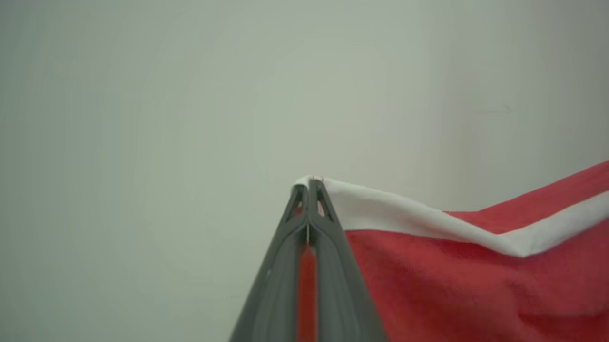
estimated 3D distance, point (x=171, y=61) to point (x=182, y=110) (m)	0.078
point (x=54, y=138) depth (m)	0.302
range to point (x=171, y=61) (m)	0.355
distance camera to point (x=175, y=248) (m)	0.349
